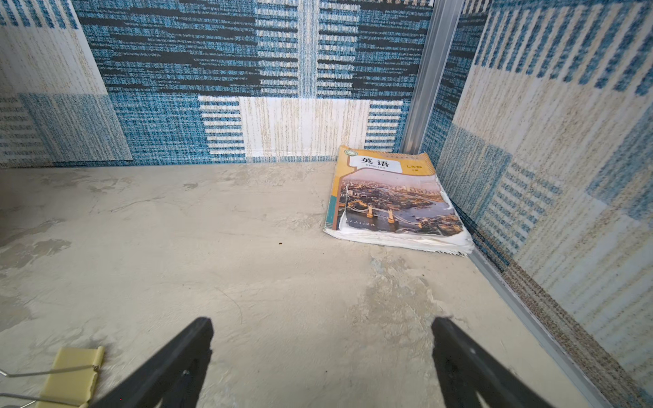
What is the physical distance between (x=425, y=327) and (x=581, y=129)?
0.238 m

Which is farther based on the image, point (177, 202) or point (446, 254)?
point (177, 202)

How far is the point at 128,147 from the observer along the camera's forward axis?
1.433 feet

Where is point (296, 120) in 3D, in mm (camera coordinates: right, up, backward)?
(-53, 154, -465)

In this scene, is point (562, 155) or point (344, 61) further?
point (344, 61)

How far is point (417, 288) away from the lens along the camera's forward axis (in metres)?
0.250

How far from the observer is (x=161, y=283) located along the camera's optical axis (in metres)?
0.235

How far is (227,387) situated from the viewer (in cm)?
17.1

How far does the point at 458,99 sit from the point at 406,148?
131 mm

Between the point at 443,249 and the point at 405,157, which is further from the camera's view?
the point at 405,157

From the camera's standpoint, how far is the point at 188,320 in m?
0.208

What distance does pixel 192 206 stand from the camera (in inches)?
13.17

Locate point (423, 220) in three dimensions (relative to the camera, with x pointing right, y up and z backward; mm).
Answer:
(139, -24, -315)

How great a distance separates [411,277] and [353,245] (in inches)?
2.95

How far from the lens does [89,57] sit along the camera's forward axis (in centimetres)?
36.3

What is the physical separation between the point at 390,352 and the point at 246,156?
0.419m

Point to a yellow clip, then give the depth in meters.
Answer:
[73,374], 0.166 meters

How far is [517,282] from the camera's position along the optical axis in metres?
0.295
